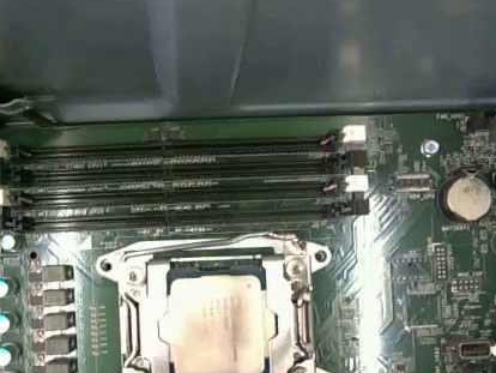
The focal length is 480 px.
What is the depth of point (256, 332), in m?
0.202
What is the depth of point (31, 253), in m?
0.208
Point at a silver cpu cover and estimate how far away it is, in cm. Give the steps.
Position in the image: (216, 311)
Opposite edges: (122, 329), (312, 320)
Span in pixels = √((312 − 122)² + (329 − 320)²) = 190 px
True span ≈ 8.2 cm
Distance = focal length × true span / span in pixels = 480 × 8.2 / 190 = 20.7 cm
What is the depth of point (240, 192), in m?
0.209
